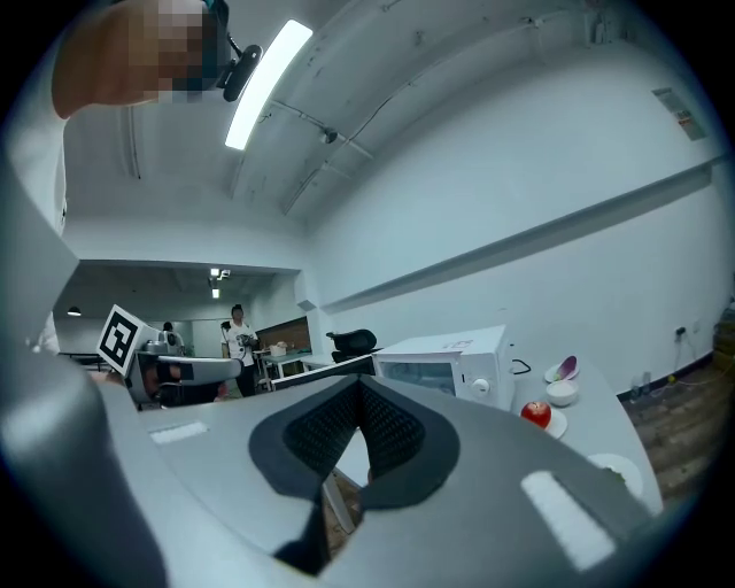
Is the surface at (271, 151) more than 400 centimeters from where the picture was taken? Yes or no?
no
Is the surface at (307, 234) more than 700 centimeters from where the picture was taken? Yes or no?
no
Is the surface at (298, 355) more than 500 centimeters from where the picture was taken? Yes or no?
no
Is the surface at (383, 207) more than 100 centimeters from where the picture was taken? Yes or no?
yes
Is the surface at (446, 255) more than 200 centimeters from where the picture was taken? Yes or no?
no
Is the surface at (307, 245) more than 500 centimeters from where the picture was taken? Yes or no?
no
